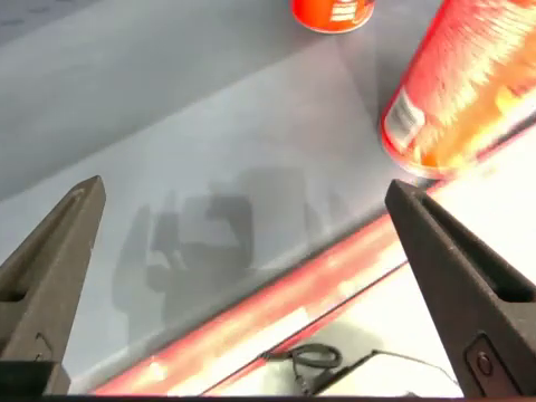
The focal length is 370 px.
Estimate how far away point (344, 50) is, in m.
0.293
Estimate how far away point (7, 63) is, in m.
0.315
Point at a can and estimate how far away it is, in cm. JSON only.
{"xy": [331, 18], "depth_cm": 28.7}
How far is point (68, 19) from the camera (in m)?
0.332
